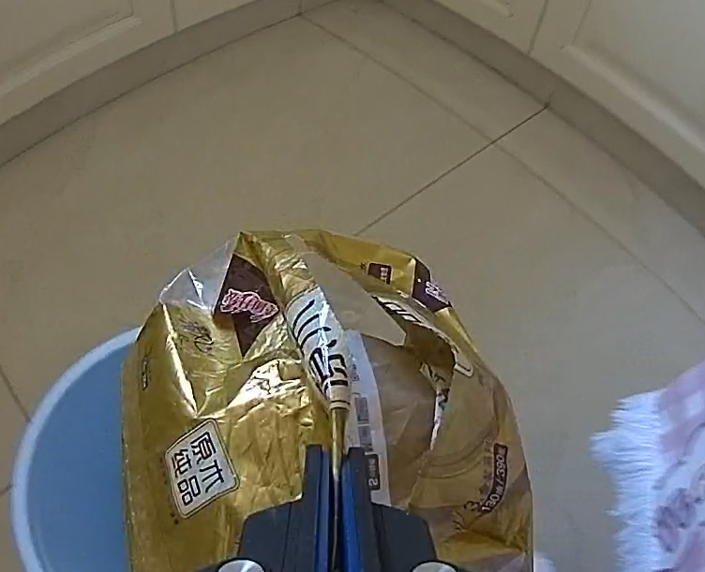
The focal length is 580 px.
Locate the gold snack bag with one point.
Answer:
(276, 422)

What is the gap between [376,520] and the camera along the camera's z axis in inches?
3.68

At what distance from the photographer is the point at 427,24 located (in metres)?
1.035

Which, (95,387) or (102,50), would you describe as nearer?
(95,387)

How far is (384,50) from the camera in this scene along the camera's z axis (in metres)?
1.002

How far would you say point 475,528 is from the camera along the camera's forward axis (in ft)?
0.453

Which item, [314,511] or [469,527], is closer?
[314,511]

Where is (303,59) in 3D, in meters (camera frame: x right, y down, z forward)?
(-0.084, -0.403, 0.969)

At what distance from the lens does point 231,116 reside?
34.49 inches

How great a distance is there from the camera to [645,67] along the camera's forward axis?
738 mm

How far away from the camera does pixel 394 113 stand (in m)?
0.908

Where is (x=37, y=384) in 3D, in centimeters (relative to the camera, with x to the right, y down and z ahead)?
(-38.0, 11.5, 61.7)

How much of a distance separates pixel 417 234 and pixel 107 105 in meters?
0.558

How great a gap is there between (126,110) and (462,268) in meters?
0.592

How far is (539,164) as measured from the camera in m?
0.875

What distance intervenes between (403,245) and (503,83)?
1.414ft

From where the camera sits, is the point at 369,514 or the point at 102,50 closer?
the point at 369,514

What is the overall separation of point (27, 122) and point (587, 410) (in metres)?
0.900
